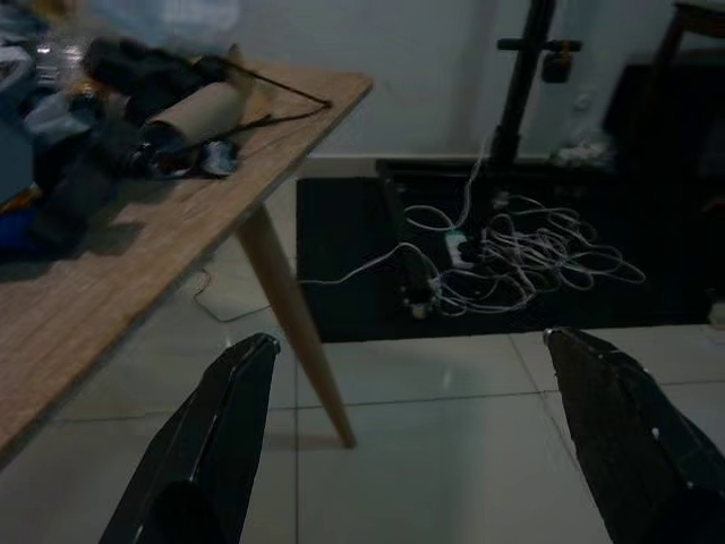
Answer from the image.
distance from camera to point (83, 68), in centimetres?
about 29.1 cm
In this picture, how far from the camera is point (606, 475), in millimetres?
about 84 mm
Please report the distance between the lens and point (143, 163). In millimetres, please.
about 281 mm
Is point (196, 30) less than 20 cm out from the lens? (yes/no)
no
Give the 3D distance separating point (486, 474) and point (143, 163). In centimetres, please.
about 82.6 cm
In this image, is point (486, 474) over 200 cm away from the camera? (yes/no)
no
